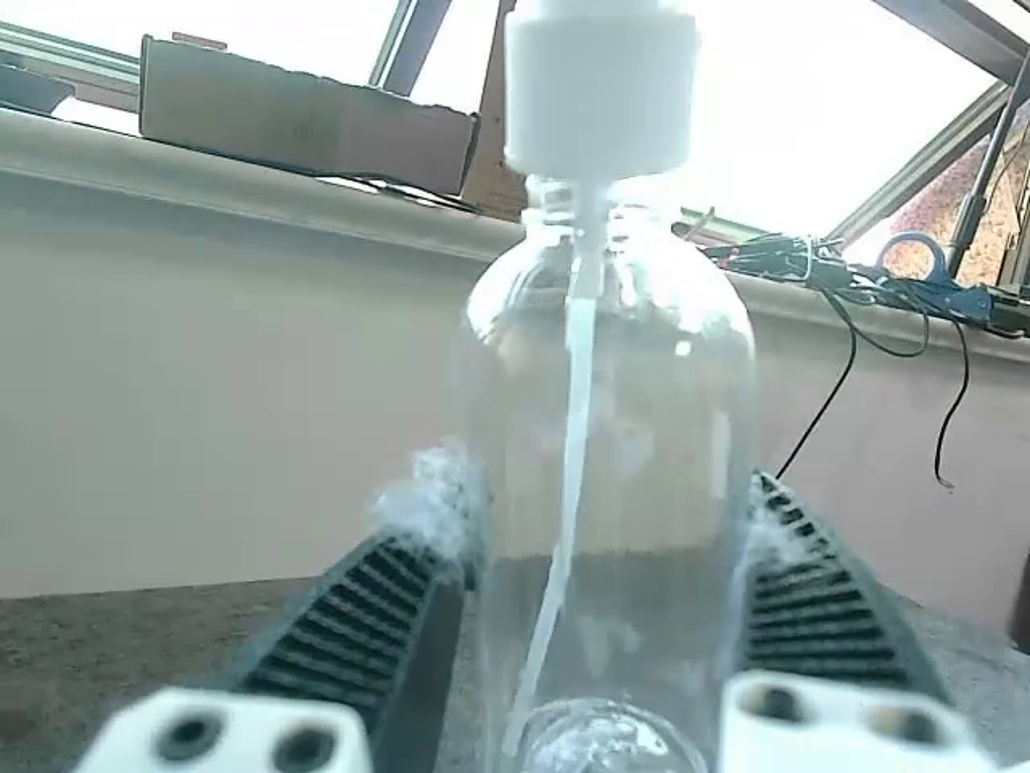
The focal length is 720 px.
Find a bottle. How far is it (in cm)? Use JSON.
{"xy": [609, 345], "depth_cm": 10.3}
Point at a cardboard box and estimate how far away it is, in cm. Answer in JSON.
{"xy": [210, 100], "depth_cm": 38.9}
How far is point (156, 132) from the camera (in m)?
0.385
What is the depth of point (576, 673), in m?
0.119
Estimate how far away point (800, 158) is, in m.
1.038
